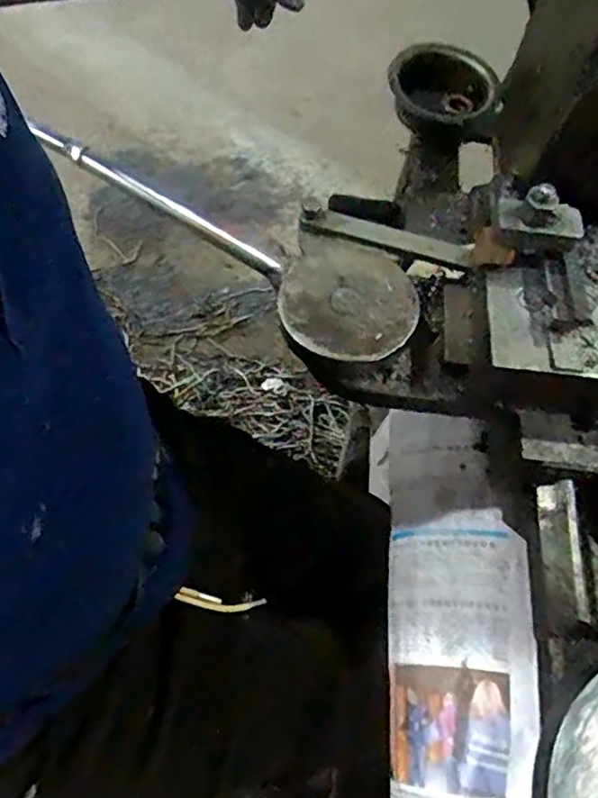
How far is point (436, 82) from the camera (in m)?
0.735
